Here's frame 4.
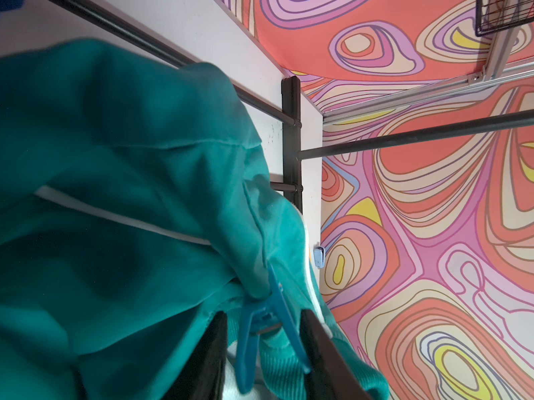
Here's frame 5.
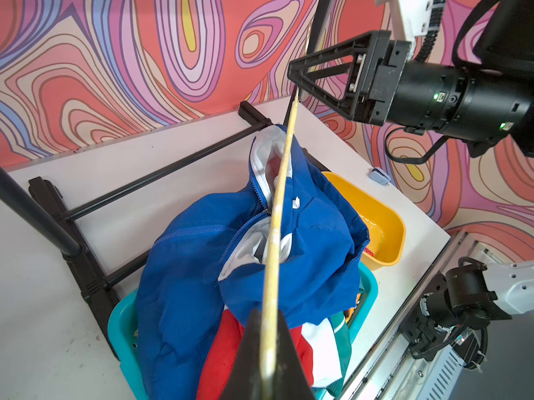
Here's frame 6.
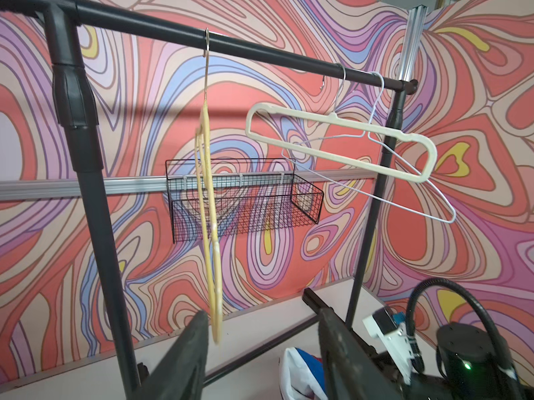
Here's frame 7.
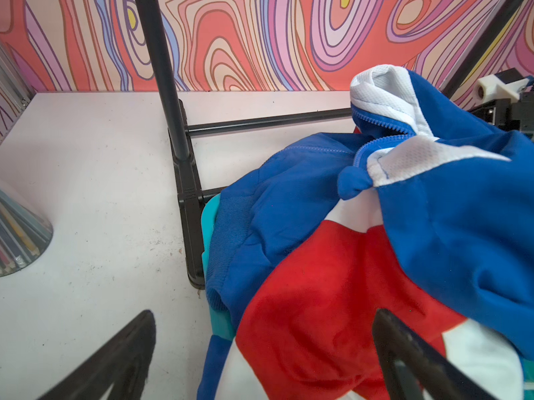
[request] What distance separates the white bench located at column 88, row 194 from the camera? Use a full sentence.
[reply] The white bench located at column 88, row 194 is at a depth of 347 mm.
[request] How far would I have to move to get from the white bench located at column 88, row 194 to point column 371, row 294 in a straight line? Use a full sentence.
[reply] The white bench located at column 88, row 194 and point column 371, row 294 are 409 mm apart.
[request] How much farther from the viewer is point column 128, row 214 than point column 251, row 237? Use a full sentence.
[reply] Compared with point column 251, row 237, point column 128, row 214 is farther from the lens by 154 mm.
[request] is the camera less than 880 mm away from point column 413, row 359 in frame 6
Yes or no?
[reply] Yes.
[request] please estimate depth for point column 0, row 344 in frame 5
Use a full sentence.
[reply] The z-distance from the camera to point column 0, row 344 in frame 5 is 325 mm.
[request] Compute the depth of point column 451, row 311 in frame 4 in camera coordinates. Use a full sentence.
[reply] Seen from the camera, point column 451, row 311 in frame 4 lies at a depth of 588 mm.
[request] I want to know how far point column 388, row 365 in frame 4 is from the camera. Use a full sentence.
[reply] The camera is separated from point column 388, row 365 in frame 4 by 654 mm.
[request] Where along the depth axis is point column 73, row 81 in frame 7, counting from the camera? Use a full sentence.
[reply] Along the camera's viewing axis, point column 73, row 81 in frame 7 is 512 mm out.
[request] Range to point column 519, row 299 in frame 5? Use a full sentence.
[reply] Point column 519, row 299 in frame 5 is at a depth of 353 mm.
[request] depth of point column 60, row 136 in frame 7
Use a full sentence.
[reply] Looking through the camera, point column 60, row 136 in frame 7 is about 411 mm away.
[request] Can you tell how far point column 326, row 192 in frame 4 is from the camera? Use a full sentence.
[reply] The distance from the camera to point column 326, row 192 in frame 4 is 843 mm.
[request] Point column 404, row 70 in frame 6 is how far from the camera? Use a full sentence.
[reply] The distance between the camera and point column 404, row 70 in frame 6 comes out to 776 mm.
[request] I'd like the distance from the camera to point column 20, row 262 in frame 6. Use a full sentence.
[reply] Point column 20, row 262 in frame 6 appears at a camera distance of 493 mm.
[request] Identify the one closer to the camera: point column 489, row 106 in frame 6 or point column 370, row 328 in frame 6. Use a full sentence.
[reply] Measured from the camera, the closer of point column 489, row 106 in frame 6 and point column 370, row 328 in frame 6 is point column 370, row 328 in frame 6.
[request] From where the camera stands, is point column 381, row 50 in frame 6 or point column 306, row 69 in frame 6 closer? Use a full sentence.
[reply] Of point column 381, row 50 in frame 6 and point column 306, row 69 in frame 6, the shallower in depth is point column 306, row 69 in frame 6.
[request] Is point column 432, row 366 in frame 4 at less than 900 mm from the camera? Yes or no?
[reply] Yes.
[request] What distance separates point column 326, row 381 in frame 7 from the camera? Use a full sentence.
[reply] From where the picture was taken, point column 326, row 381 in frame 7 is about 129 mm away.
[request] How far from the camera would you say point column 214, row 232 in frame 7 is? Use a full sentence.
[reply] The range from the camera to point column 214, row 232 in frame 7 is 217 mm.
